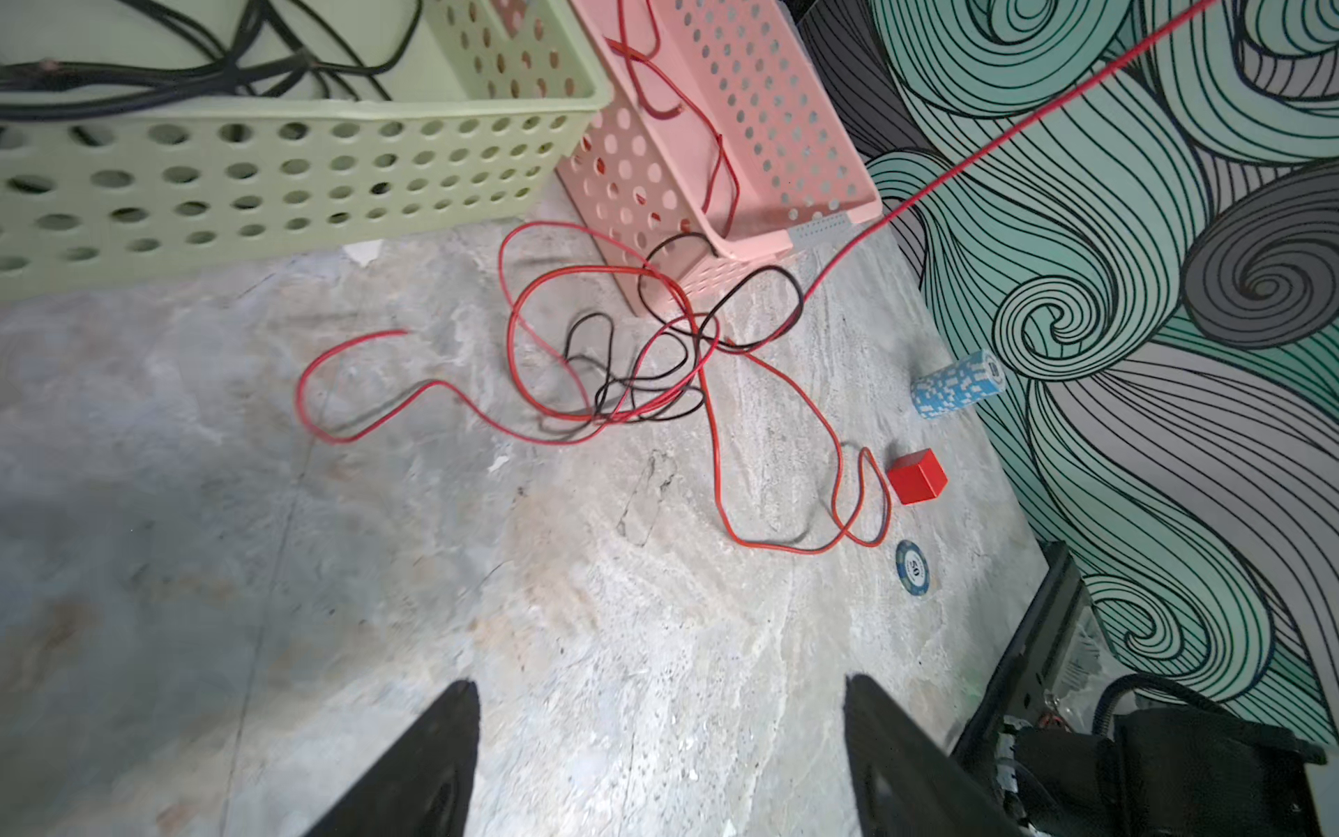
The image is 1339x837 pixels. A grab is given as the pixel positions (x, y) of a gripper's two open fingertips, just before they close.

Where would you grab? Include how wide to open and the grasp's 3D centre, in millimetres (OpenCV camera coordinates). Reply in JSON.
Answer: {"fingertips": [[880, 442], [935, 511]], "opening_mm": 80, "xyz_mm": [213, 40, 402]}

